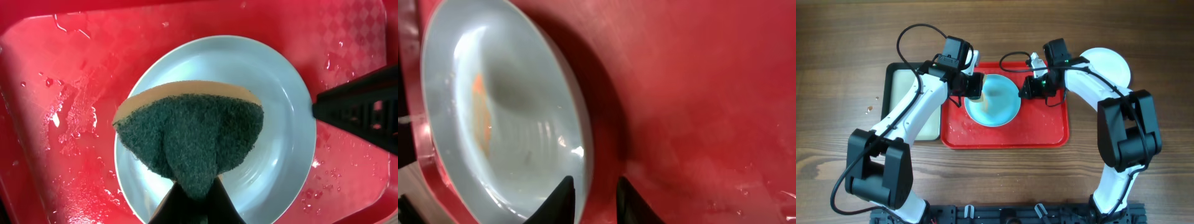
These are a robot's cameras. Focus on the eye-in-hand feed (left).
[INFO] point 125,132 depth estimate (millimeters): 72
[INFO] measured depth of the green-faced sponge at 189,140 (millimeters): 75
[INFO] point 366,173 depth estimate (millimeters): 256
